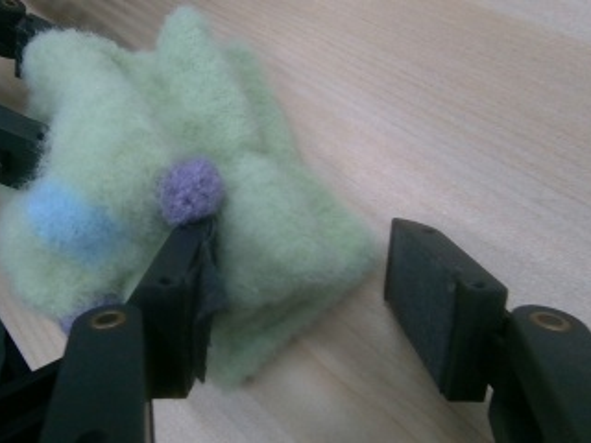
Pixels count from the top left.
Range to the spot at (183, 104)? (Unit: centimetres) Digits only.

10.7

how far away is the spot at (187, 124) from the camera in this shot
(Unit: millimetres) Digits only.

108

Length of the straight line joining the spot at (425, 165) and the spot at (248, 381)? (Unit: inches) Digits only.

3.2

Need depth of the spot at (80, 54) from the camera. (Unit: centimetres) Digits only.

10.2

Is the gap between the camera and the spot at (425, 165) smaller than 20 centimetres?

yes

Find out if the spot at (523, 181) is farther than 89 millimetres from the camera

yes

